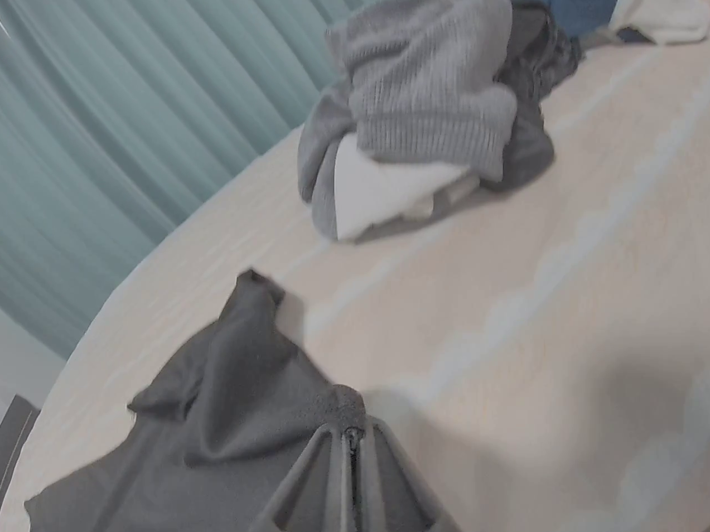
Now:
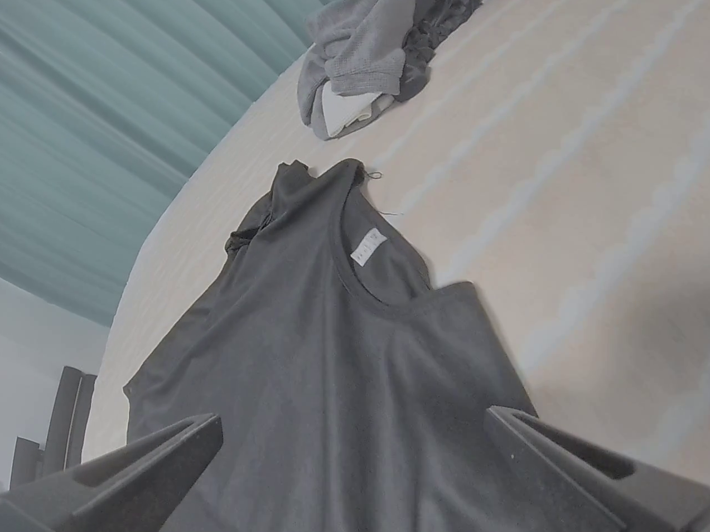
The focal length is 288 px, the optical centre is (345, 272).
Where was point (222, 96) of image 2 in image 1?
[227, 143]
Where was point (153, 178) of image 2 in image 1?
[139, 217]
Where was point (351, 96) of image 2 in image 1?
[397, 164]
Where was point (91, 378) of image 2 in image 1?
[35, 414]
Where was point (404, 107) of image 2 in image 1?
[506, 207]
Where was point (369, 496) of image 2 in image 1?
out of view
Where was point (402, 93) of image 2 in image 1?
[505, 176]
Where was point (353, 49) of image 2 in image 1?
[417, 67]
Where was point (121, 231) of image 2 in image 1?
[98, 266]
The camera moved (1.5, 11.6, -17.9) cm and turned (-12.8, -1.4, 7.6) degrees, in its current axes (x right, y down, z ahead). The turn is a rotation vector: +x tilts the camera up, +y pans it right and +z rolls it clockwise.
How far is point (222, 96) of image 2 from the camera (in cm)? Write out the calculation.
Match in image 1: (227, 143)
Lens distortion: too large to triangulate
Depth: about 126.9 cm
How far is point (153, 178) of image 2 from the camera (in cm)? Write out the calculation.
Match in image 1: (139, 217)
Lens distortion: too large to triangulate
Depth: about 144.4 cm
